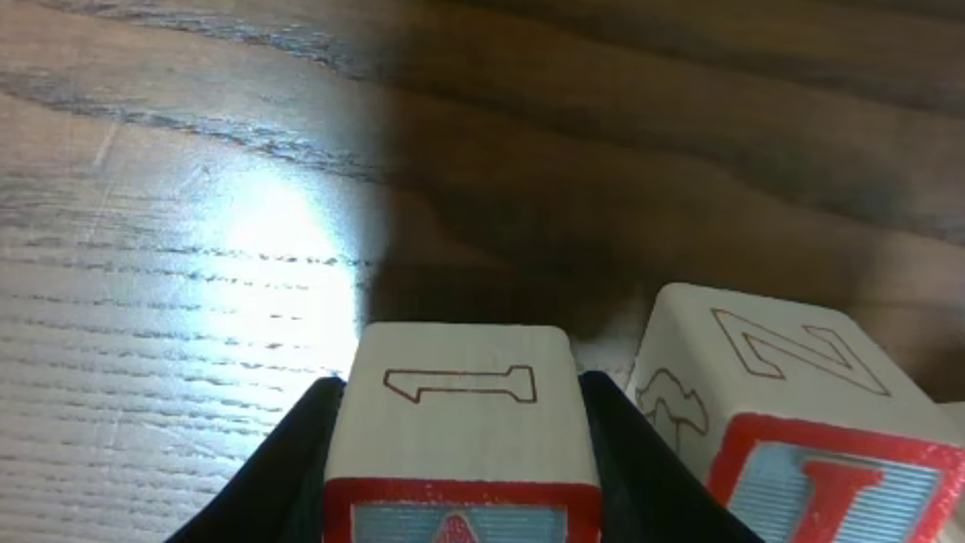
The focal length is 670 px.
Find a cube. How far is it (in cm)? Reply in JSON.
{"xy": [462, 478], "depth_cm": 6.9}
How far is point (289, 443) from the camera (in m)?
0.075
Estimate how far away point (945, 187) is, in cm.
9.6
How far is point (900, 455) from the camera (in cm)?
7.4
